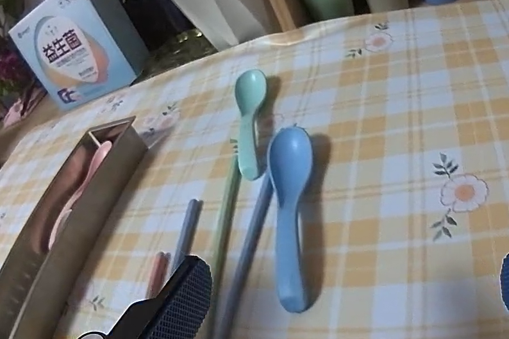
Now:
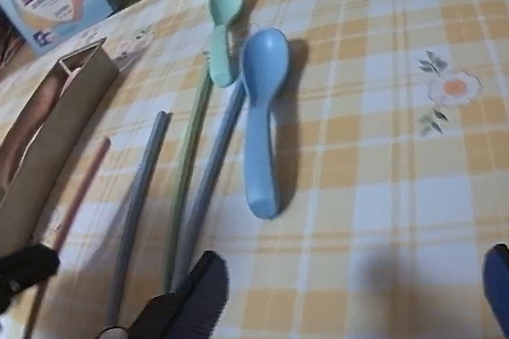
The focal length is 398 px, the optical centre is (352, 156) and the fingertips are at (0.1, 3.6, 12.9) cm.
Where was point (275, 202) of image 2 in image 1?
[304, 298]
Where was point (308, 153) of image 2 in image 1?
[332, 254]
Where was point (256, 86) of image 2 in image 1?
[283, 185]
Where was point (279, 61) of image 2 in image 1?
[304, 162]
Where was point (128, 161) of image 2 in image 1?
[162, 245]
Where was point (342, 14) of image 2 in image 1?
[361, 110]
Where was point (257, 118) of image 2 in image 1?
[285, 219]
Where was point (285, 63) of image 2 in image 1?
[309, 164]
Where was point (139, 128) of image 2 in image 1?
[171, 212]
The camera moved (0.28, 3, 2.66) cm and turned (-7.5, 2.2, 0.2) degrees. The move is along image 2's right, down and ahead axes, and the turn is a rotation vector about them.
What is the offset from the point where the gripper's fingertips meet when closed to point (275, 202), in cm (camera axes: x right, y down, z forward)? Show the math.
Same point in image 1: (304, 298)
Lens distortion: too large to triangulate
Depth ≈ 19.6 cm
Right of the camera = (x - centre x) * depth / focal length = (275 - 352) * 19.6 / 398 = -3.8 cm
Down from the camera = (y - centre y) * depth / focal length = (202 - 156) * 19.6 / 398 = 2.3 cm
Offset = (right, down, depth) - fingertips = (-3.8, 2.3, 19.6) - (0.1, 3.6, 12.9) = (-3.9, -1.3, 6.7) cm
Between the fingers? no
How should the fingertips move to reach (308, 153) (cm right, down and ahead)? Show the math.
Same point in image 1: (332, 254)
Lens distortion: small
With the camera's turn undone = (332, 254) rotated by (7.5, -2.2, -0.2) degrees = (318, 200)
Parallax in y = 200 - 153 = 47 px
Pixels from centre = 200 - 156 = 44 px
Depth = (focal length * move down - pixels from centre * move ahead) / parallax = (398 * 3 - 44 * 2.66) / 47 = (1194 - 117.04) / 47 = 1076.96 / 47 = 22.9 cm
Right of the camera = (x - centre x) * depth / focal length = (308 - 352) * 22.9 / 398 = -2.5 cm
Down from the camera = (y - centre y) * depth / focal length = (153 - 156) * 22.9 / 398 = -0.2 cm
Offset = (right, down, depth) - fingertips = (-2.5, -0.2, 22.9) - (0.1, 3.6, 12.9) = (-2.6, -3.8, 10.0) cm
Between the fingers? no
